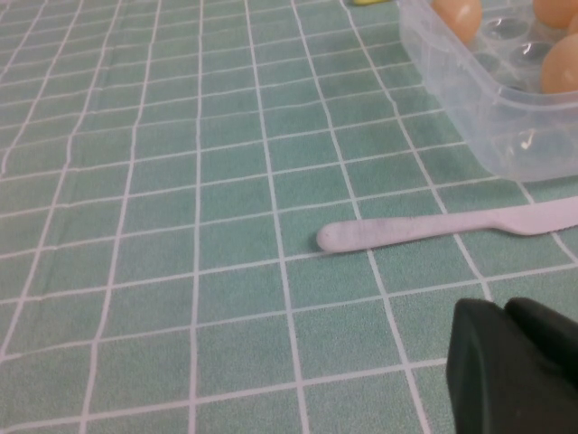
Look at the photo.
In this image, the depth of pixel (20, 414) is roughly 25.8 cm.
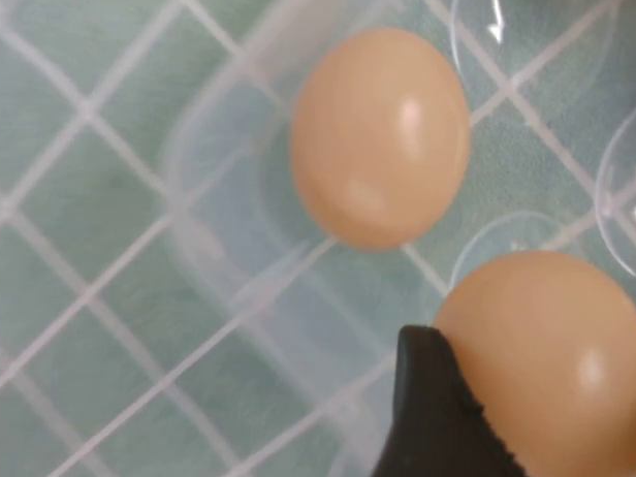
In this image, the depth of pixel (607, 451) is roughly 10.9 cm.
